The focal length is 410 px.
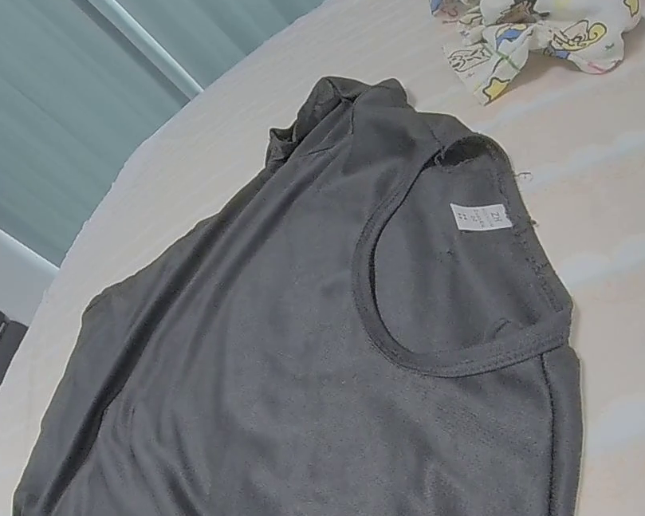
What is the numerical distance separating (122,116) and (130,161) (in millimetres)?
488

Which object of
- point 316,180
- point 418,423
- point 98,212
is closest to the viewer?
point 418,423

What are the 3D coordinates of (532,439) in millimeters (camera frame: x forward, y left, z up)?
(133, -80, -65)

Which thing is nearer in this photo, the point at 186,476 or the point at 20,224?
the point at 186,476

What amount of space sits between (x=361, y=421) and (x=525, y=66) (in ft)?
1.005

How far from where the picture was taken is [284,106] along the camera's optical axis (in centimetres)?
62.1

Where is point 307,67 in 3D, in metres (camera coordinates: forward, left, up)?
(0.708, 0.029, 0.327)

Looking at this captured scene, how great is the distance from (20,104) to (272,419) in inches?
88.24

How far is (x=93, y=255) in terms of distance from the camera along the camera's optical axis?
88.9 cm

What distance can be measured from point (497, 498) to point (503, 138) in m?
0.231

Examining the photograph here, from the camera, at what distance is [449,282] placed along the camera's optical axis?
21.1 cm

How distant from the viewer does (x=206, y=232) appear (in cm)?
44.4

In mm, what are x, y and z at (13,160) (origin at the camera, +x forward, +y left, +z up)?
(1953, 1612, 594)

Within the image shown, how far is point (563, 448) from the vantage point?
12.2 cm

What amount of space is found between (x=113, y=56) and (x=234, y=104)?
1.143 metres

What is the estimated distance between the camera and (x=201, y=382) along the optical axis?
0.294 metres

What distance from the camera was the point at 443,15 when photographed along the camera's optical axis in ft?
1.511

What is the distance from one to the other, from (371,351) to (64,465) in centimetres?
36.1

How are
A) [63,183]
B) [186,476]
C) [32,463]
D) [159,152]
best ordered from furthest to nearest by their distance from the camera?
[63,183] > [159,152] > [32,463] > [186,476]

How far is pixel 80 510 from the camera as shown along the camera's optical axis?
29.6 centimetres

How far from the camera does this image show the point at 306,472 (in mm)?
187

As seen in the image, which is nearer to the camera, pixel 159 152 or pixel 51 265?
pixel 159 152

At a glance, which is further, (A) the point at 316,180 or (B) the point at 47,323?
(B) the point at 47,323
